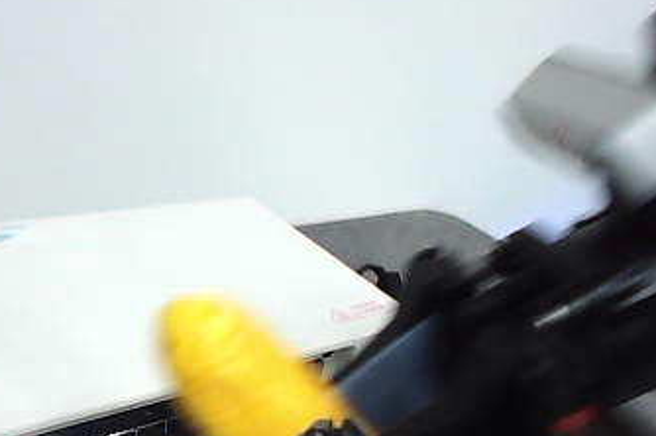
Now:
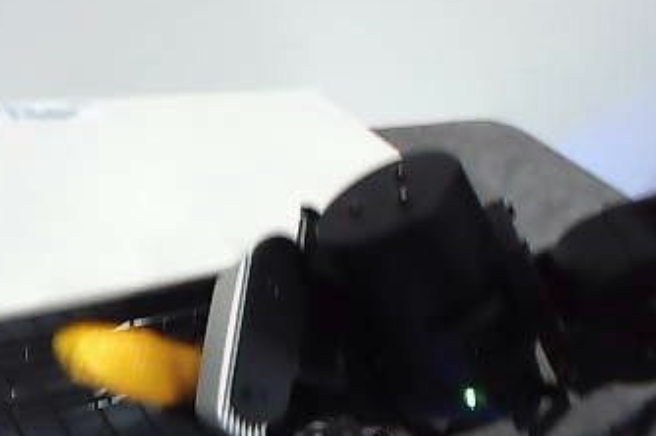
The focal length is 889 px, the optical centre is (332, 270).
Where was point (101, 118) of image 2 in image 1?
[35, 241]
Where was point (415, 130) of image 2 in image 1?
[353, 223]
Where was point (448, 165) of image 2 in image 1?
moved
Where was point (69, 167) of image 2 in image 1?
[3, 295]
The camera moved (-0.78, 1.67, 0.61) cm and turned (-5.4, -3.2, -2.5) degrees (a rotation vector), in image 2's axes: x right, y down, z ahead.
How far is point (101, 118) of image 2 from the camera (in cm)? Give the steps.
Same point in image 1: (35, 241)
Lens distortion: small
With the camera's turn undone = (35, 241) rotated by (5.4, 3.2, 2.5) degrees = (90, 146)
Disparity in y = 146 - 118 = 28 px
Pixels from centre = 146 - 270 = -124 px
Depth = (focal length * move down - pixels from centre * move ahead) / disparity = (889 * 1.67 - (-124) * 0.61) / 28 = (1484.63 - (-75.64)) / 28 = 1560.27 / 28 = 55.7 cm
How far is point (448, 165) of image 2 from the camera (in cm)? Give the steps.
Same point in image 1: it moved, so can't triangulate
Depth by eye ≈ 32.3 cm
